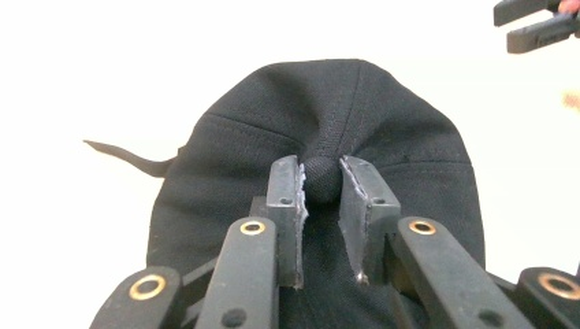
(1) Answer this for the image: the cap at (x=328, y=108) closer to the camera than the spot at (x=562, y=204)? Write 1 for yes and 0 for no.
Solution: 1
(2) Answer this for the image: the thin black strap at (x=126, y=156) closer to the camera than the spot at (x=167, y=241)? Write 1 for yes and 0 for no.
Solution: 0
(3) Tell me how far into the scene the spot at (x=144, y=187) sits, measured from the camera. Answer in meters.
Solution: approx. 0.203 m
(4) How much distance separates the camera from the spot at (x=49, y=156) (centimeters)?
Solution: approx. 20.8 cm
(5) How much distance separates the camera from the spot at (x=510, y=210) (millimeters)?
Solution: approx. 226 mm
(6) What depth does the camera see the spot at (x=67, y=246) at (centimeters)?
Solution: approx. 17.7 cm
